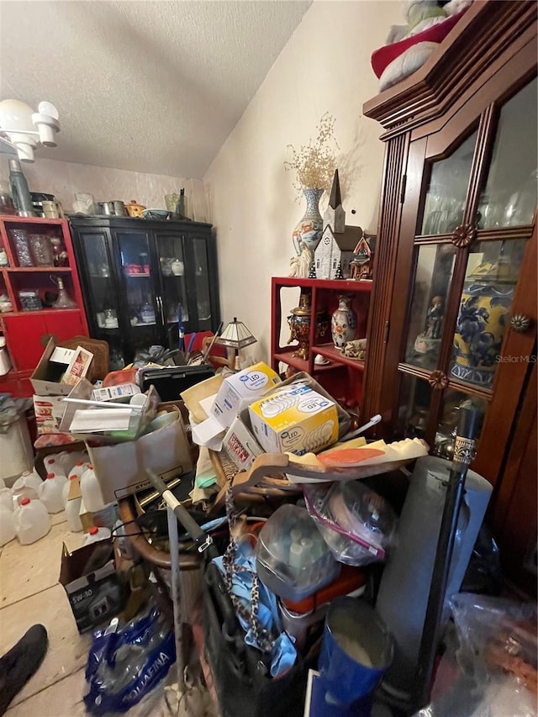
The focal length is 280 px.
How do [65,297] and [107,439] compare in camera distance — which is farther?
[65,297]

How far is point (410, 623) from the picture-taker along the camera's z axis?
517 millimetres

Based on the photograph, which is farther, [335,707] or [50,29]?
[50,29]

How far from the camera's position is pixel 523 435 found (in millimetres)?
454

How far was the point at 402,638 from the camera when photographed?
1.72 feet

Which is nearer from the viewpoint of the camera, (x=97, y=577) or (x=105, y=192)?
(x=97, y=577)

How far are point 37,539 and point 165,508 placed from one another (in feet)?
3.65

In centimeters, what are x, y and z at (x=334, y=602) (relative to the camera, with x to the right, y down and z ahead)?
(13, 46, 54)

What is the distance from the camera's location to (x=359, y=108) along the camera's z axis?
1011mm

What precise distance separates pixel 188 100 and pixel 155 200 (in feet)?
3.00

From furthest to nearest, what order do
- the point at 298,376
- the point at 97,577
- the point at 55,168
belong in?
the point at 55,168, the point at 97,577, the point at 298,376

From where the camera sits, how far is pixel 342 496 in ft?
1.90

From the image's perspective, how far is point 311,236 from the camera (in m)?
1.08

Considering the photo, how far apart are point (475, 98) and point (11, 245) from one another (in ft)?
7.99

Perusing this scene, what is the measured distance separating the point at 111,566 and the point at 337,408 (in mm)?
1047

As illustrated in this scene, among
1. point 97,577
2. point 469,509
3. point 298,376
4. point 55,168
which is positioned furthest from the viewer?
point 55,168

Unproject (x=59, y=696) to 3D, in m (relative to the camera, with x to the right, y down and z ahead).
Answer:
(-0.67, 1.07, 0.90)

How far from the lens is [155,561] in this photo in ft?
2.49

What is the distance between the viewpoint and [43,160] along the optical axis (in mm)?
1964

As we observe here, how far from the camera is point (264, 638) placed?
22.1 inches

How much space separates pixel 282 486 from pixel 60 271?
7.11ft

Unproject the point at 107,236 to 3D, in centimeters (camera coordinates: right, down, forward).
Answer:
(-112, -85, 196)

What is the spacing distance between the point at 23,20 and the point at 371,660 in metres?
2.29
